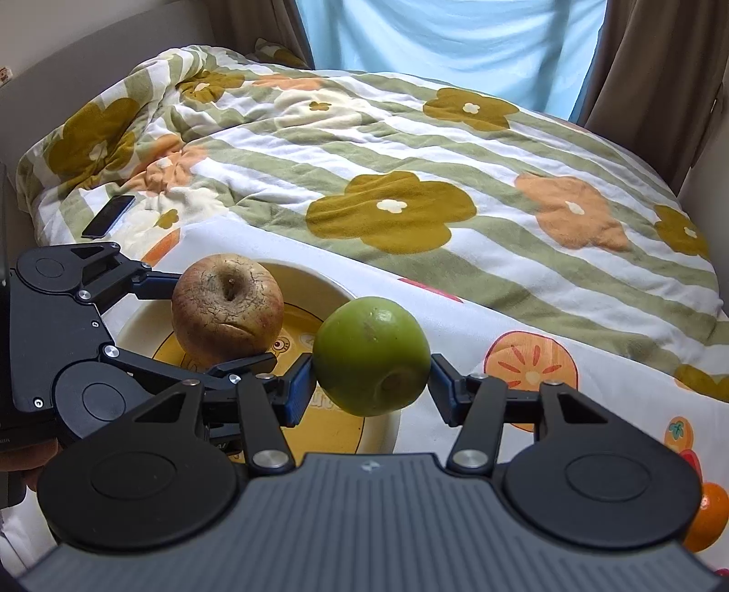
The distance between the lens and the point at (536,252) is 55.2 centimetres.
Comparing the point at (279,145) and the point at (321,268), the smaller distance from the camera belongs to the point at (321,268).
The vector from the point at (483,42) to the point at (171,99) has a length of 114.9 centimetres.
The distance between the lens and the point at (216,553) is 3.2 centimetres.
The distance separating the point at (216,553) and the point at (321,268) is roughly 26.6 centimetres.
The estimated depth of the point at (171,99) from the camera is 78.3 centimetres.
